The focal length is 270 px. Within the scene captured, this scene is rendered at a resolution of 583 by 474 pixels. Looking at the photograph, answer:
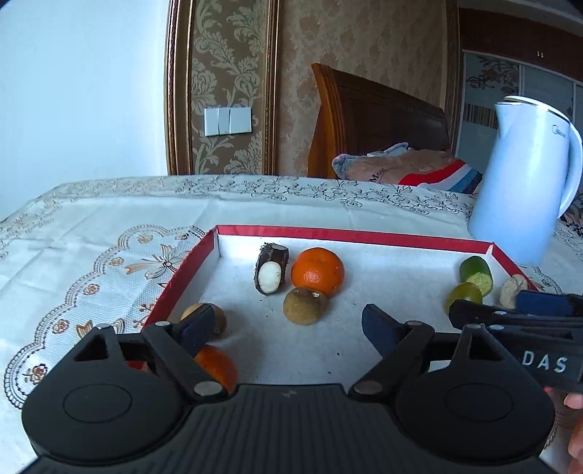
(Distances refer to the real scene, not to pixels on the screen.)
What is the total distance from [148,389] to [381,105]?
5.114 ft

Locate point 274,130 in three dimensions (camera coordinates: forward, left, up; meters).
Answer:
(0.961, 0.055, 0.417)

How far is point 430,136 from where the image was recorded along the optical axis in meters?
1.86

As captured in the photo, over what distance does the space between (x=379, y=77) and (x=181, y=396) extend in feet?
5.67

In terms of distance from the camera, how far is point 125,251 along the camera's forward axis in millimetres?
273

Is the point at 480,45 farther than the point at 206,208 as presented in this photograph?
Yes

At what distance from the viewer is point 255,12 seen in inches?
27.15

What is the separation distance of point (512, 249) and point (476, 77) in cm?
359.1

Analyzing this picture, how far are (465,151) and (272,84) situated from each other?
122.74 inches

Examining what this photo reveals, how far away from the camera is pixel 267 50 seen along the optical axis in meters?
0.79

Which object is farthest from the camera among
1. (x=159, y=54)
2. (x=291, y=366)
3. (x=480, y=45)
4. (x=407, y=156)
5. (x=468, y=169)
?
(x=480, y=45)

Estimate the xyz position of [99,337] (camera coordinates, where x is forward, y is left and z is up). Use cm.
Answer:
(7.7, 6.8, -3.4)

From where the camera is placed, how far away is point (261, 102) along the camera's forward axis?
87.7 cm

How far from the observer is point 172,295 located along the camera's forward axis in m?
0.18

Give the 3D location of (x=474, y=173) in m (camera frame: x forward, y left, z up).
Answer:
(1.614, -1.361, 0.506)

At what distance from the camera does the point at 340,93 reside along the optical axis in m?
1.05

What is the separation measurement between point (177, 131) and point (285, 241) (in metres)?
0.65

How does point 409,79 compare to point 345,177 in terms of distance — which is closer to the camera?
point 345,177

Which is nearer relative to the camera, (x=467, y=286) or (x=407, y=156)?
(x=467, y=286)

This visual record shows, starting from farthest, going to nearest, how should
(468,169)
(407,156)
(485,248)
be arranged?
1. (468,169)
2. (407,156)
3. (485,248)

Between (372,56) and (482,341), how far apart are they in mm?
1641

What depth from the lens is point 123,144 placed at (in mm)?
668

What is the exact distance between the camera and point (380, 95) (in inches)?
50.51
